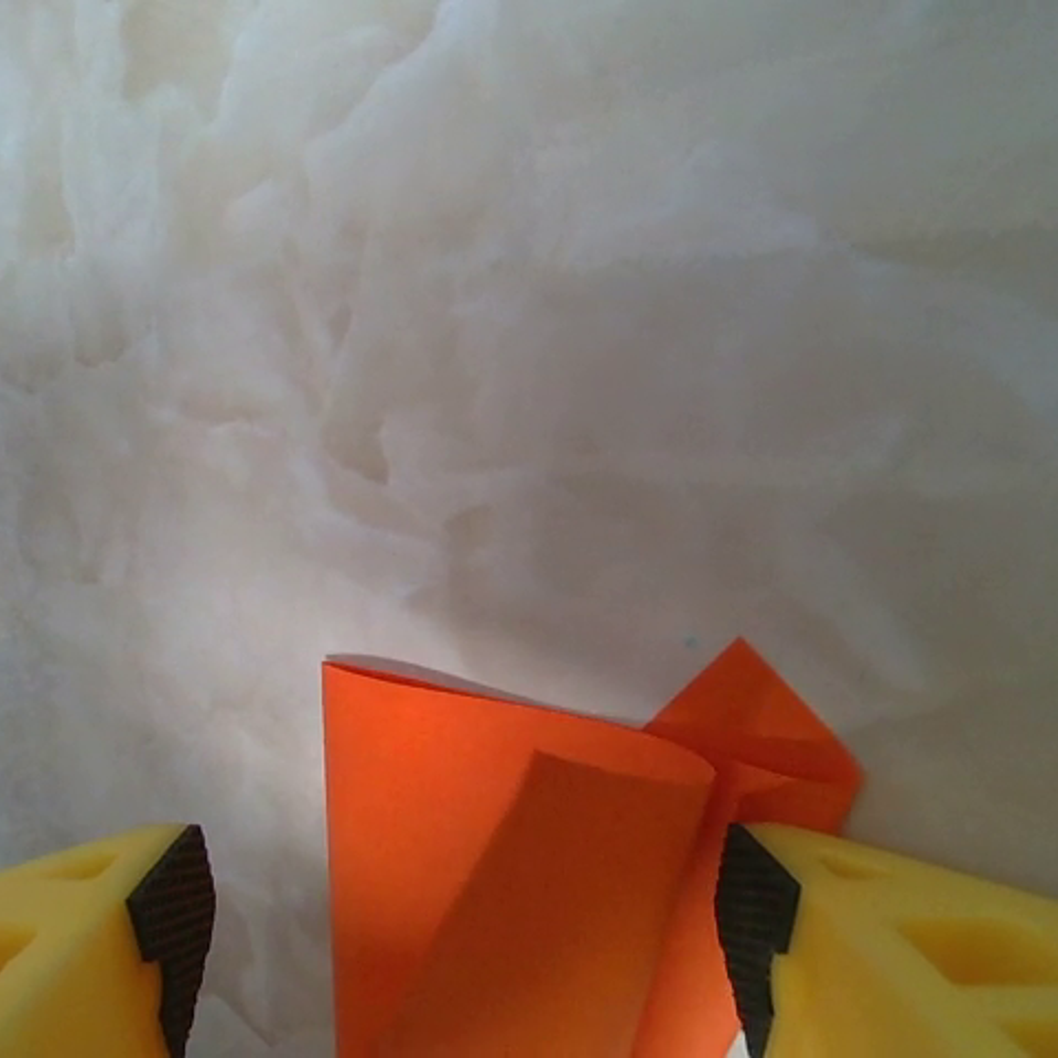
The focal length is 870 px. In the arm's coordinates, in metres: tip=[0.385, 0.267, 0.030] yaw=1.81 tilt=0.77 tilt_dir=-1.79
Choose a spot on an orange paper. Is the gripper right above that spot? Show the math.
Orange paper: at (523, 849)
Where the gripper would land: (562, 809)
Offset right in the image ≈ -0.006 m
Offset up in the image ≈ -0.008 m
Image right, in the arm's axes = (cos(yaw), sin(yaw)) = (cos(1.81), sin(1.81)) = (-0.237, 0.972)
Image up, in the arm's axes = (-sin(yaw), cos(yaw)) = (-0.972, -0.237)
Move = offset right · image right + offset up · image up = -0.006 · (-0.237, 0.972) + (-0.008) · (-0.972, -0.237) = (0.009, -0.004) m
New position = tip + move = (0.385, 0.267) + (0.009, -0.004) = (0.394, 0.263) m
Distance to move = √(0.009² + (-0.004)²) = 0.010 m
Lined up (within 0.02 m)? 0.010 < 0.02, so yes
